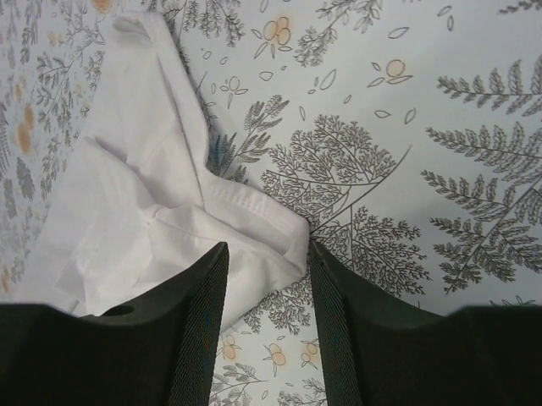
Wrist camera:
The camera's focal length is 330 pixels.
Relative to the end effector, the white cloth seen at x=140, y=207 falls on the left.
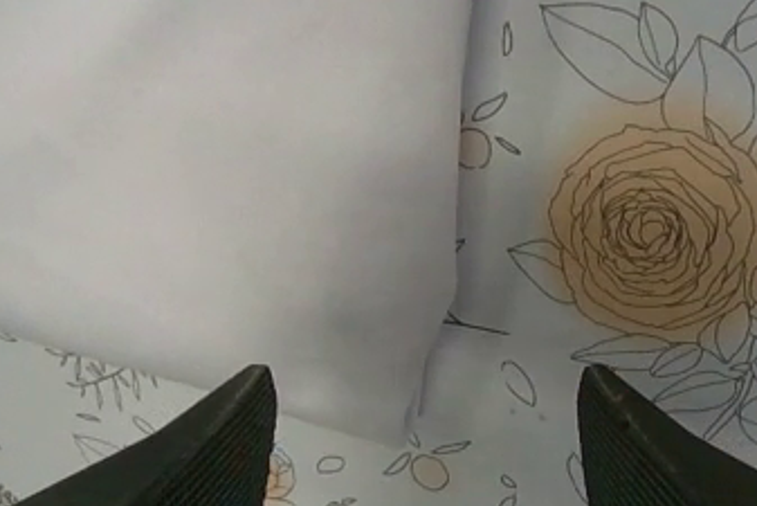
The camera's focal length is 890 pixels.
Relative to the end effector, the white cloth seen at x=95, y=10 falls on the left.
